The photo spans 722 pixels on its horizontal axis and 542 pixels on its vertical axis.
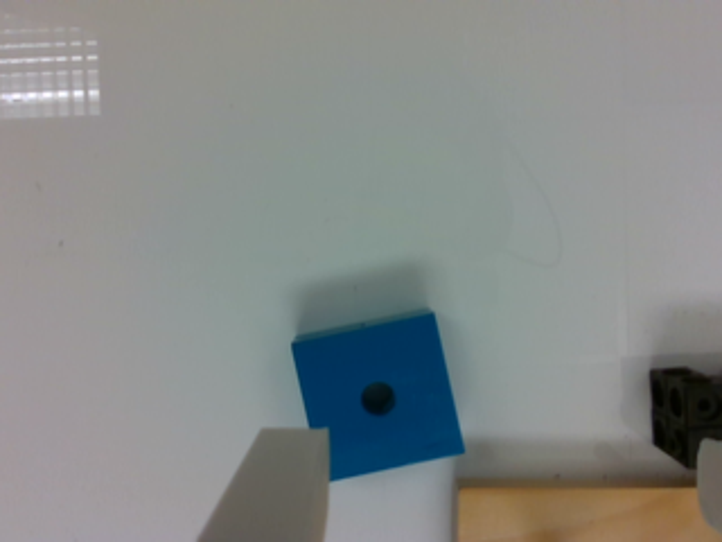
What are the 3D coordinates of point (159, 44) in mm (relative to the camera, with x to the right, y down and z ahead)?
(-422, -468, 1448)

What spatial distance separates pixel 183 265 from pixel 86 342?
22.1 centimetres

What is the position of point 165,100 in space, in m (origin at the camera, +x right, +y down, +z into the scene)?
(-0.370, -0.319, 1.311)

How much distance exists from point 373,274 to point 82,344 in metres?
0.536

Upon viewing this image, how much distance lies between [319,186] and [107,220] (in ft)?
1.252

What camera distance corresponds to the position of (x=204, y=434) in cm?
125.7

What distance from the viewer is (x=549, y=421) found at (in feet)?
4.081

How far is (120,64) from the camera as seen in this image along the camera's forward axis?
58.44 inches

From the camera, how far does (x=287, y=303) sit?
1251mm

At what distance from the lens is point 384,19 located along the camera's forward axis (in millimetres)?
1451

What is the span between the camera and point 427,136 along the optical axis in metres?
1.254

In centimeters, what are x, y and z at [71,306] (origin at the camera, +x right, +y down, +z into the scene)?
(-52.1, 6.5, 124.6)

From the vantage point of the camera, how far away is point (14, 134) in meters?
1.289

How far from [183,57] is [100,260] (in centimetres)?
47.2

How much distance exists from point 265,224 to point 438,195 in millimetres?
317

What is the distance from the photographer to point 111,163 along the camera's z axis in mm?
1243

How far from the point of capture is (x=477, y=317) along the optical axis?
48.85 inches

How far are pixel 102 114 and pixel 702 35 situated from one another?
3.686ft
